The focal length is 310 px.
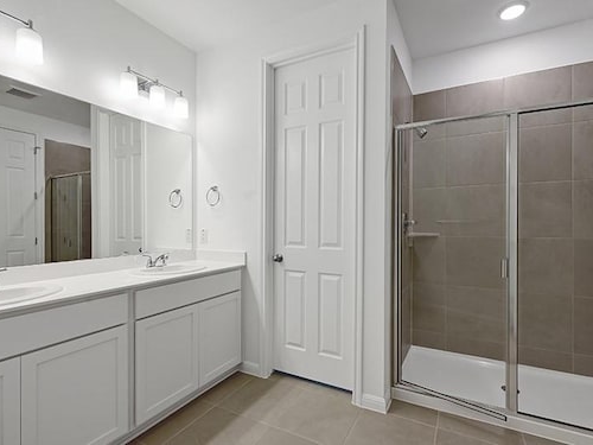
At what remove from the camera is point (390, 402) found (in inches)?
78.6

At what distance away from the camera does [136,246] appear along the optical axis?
91.5 inches

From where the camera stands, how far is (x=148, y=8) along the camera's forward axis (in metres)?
2.17

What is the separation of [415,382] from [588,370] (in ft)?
4.18

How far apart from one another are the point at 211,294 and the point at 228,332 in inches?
13.7

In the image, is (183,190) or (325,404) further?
(183,190)

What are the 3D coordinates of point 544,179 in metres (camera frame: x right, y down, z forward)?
(1.84, -0.32, 2.23)

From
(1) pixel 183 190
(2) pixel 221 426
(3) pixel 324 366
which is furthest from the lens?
(1) pixel 183 190

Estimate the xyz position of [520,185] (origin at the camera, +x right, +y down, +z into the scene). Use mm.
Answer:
(1560, -256, 2110)

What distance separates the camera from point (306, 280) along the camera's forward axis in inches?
89.6

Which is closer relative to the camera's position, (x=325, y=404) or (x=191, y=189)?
(x=325, y=404)

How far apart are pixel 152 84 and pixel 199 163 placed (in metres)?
0.66

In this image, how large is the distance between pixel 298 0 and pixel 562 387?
3185 millimetres

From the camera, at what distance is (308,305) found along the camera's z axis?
2.27m

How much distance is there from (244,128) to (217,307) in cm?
136

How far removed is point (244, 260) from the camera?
2449mm

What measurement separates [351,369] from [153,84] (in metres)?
2.48

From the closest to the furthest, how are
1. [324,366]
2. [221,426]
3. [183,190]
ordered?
[221,426] < [324,366] < [183,190]

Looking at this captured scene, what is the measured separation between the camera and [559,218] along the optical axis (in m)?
2.21

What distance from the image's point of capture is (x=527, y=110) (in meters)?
1.78

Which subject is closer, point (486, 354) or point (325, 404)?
point (325, 404)

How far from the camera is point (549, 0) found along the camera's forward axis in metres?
2.00

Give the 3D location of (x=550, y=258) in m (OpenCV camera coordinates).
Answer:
(1.89, 0.26, 2.24)
